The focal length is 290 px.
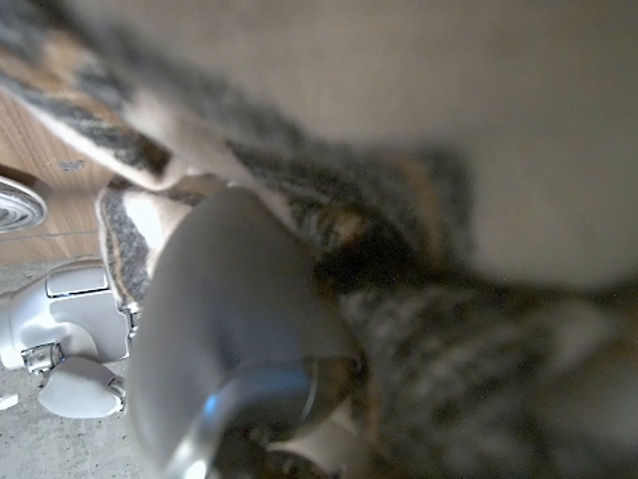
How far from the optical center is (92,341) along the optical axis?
9.67 inches

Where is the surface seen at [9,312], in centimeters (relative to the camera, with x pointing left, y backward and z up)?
(27.0, -22.4, -5.8)

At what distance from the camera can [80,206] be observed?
0.33 m

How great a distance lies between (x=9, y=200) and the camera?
0.727ft

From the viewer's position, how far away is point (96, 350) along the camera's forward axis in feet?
0.81

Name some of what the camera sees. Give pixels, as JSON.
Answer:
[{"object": "scarf", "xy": [496, 133]}]

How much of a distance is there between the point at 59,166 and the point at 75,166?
1.2 centimetres

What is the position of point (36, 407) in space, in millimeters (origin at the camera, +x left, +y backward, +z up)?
(590, -532, -323)

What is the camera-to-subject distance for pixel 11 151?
0.659 ft

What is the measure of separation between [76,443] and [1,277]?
1.172 feet

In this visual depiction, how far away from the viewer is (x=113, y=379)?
24.5cm

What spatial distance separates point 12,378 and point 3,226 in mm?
472

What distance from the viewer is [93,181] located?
0.28m

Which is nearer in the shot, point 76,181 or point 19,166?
point 19,166

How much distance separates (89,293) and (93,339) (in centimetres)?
4.0

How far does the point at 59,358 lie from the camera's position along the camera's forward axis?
230 mm
